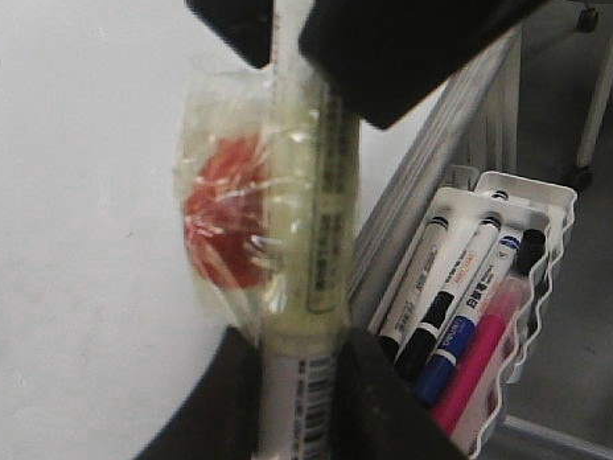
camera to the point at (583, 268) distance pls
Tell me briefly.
I'd estimate 54.3 inches.

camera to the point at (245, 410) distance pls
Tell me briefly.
I'd estimate 3.5 inches.

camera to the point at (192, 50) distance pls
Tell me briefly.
I'd estimate 9.8 inches.

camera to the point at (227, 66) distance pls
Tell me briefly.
I'd estimate 9.9 inches.

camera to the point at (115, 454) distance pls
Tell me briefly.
I'd estimate 7.5 inches.

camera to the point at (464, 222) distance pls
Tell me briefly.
I'd estimate 19.4 inches.

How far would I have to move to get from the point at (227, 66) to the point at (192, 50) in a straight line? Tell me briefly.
Looks like 0.6 inches.

